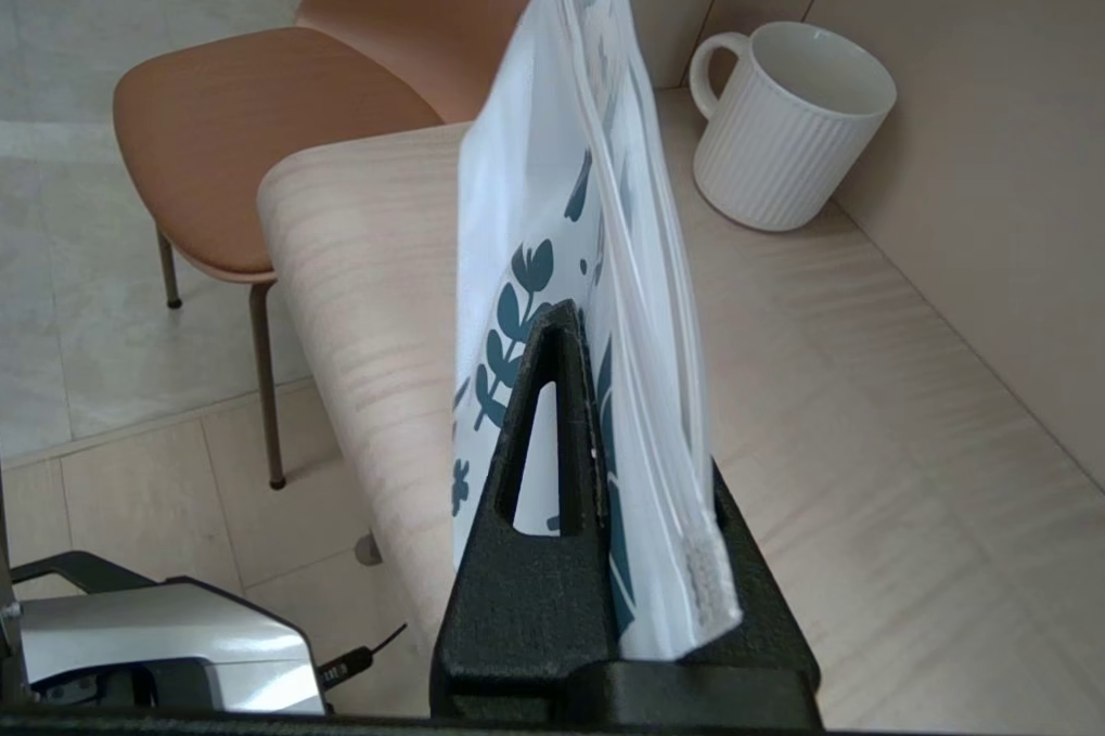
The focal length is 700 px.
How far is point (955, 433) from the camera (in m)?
0.370
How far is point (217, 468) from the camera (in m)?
1.075
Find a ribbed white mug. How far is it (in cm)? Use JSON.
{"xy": [788, 123], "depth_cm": 38.2}
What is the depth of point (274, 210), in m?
0.409
